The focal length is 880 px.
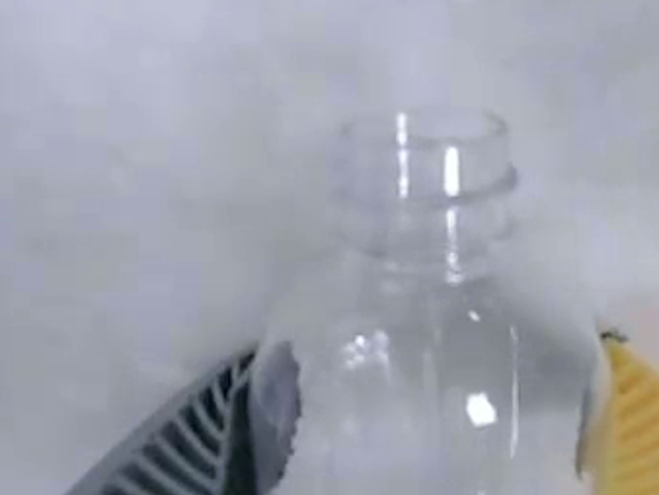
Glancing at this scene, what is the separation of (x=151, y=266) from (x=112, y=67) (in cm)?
2.8

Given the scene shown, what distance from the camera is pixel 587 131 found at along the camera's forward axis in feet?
0.375

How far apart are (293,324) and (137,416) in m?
0.027

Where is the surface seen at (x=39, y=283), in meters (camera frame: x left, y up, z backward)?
(0.041, -0.005, -0.128)

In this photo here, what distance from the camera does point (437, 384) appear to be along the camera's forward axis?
0.418ft

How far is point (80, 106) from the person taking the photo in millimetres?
119

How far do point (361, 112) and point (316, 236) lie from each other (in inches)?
0.73

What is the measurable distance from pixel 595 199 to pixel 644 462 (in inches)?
1.37

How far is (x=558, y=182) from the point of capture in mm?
117

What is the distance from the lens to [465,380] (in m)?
0.128

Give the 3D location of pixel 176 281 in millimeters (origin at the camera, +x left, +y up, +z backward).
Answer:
(22, -5, -126)

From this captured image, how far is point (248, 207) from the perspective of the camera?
12.2cm

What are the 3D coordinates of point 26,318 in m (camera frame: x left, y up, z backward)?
(0.043, -0.010, -0.130)

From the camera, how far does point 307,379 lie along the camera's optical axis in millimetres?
129

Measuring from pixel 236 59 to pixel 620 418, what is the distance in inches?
2.75

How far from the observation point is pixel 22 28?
0.382 feet

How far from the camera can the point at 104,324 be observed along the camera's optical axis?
0.424 ft

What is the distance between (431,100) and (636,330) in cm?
4.4
